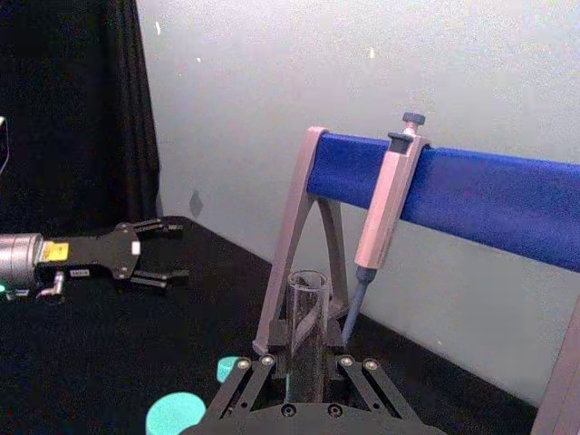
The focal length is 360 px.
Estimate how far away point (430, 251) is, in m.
0.44
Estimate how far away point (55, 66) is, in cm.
82.9
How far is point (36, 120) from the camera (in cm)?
83.1
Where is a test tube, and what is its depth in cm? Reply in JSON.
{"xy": [306, 294], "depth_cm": 13.6}
